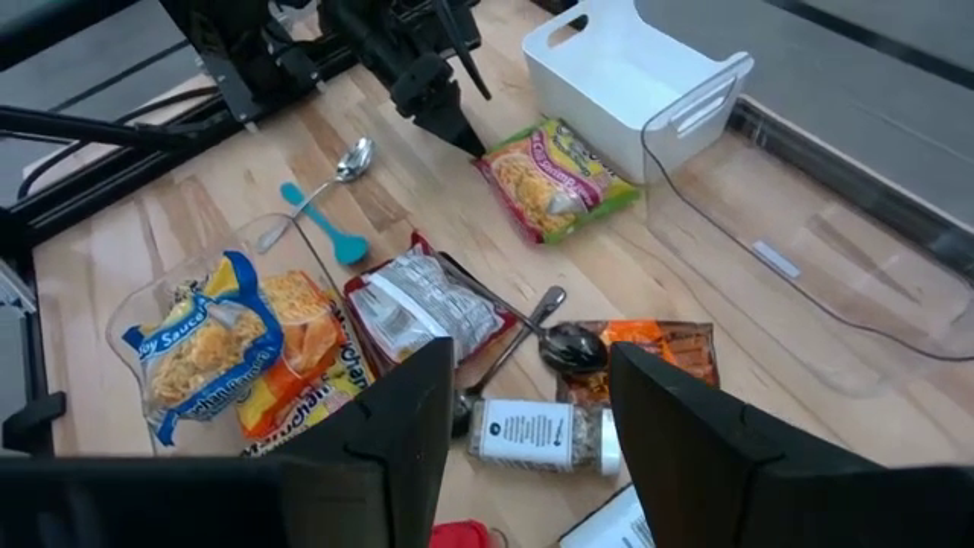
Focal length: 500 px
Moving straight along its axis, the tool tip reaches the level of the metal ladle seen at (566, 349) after 25 centimetres.
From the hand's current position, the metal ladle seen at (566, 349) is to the right.
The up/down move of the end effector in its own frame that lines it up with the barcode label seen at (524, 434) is 17 centimetres down.
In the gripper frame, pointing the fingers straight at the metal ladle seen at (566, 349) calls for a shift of 5 centimetres right and 14 centimetres down.
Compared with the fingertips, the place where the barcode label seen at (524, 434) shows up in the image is lower.
